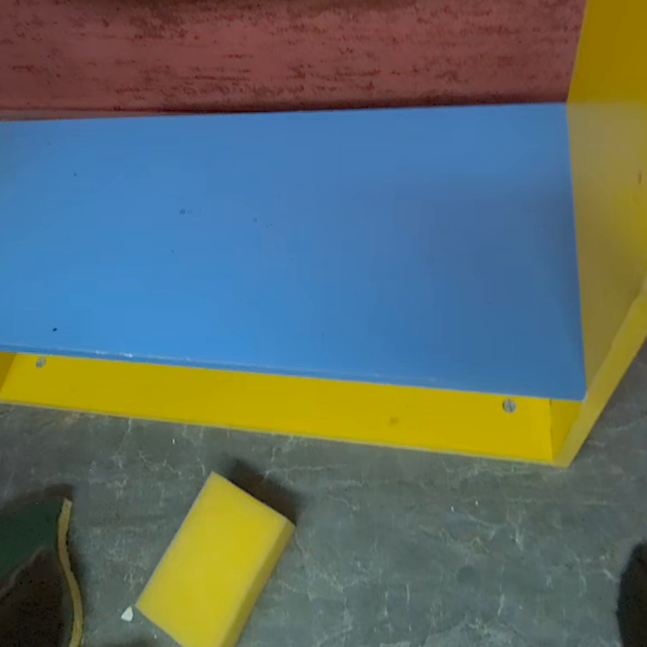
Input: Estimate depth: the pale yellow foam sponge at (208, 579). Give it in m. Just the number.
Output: 0.400
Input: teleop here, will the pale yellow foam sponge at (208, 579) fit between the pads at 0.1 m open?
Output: Yes
